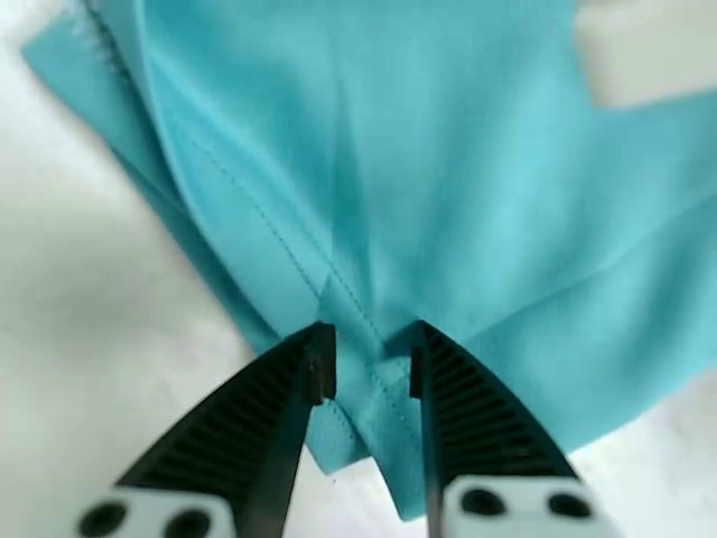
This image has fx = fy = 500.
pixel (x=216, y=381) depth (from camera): 0.15 metres
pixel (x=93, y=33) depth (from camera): 0.10 metres
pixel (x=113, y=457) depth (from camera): 0.16 metres
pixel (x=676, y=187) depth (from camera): 0.13 metres
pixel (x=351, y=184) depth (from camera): 0.12 metres
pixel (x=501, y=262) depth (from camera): 0.13 metres
